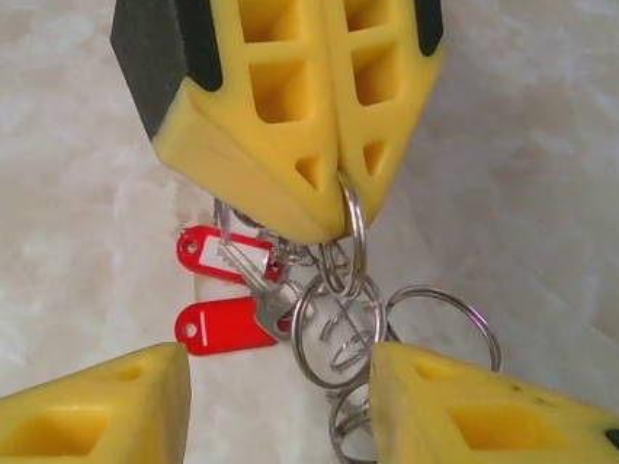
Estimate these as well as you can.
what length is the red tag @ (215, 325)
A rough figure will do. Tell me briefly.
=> Maybe 0.03 m.
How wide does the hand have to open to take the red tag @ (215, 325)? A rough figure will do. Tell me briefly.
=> It's about 0.02 m across.
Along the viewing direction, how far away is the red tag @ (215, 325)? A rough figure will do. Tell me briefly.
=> Approximately 0.24 m.
